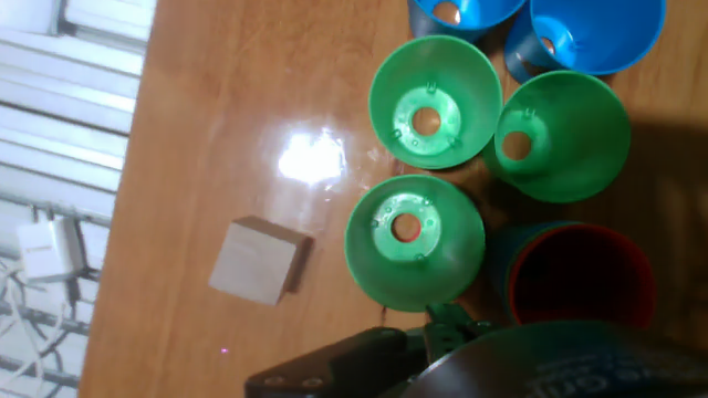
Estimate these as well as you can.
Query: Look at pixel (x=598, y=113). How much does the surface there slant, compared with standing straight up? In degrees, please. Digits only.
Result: 9
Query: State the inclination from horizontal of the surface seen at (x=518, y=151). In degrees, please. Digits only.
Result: 2
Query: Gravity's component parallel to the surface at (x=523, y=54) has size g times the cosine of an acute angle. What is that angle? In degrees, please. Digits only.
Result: 3
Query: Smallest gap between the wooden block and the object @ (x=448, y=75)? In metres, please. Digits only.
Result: 0.09
